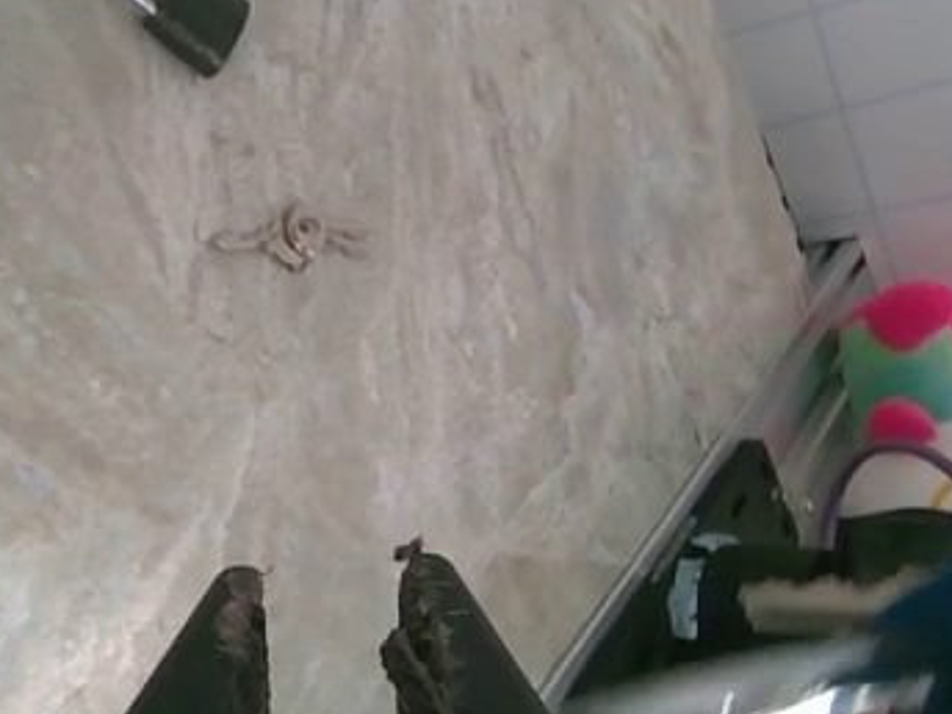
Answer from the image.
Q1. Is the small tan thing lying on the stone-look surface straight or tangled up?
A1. It is tangled up, with loops sticking out of a twisted middle.

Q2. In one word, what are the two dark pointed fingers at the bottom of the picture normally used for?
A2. Gripping

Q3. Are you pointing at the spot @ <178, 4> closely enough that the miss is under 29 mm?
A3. No

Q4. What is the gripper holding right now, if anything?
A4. Nothing, it's empty

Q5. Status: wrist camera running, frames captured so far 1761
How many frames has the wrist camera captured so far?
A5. The wrist camera has captured 1761 frames so far.

